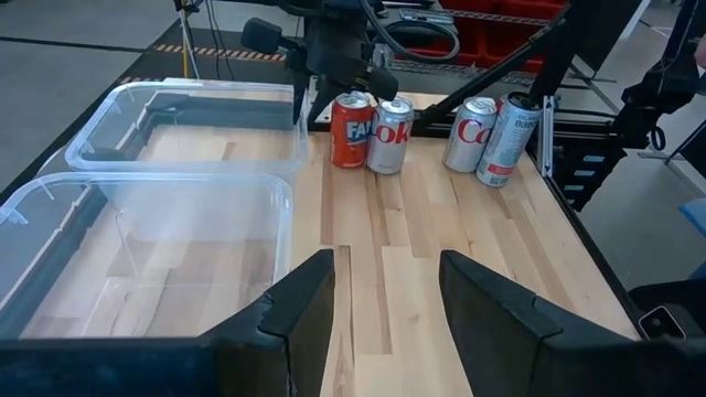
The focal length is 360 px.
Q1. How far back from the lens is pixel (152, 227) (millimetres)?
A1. 467 mm

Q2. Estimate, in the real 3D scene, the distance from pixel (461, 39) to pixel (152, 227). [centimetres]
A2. 253.7 cm

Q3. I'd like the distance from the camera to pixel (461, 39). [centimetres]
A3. 248.0 cm

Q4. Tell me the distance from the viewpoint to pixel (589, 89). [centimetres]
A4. 297.9 cm

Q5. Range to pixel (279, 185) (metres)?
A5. 0.368 m

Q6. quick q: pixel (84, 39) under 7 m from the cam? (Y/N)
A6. Y

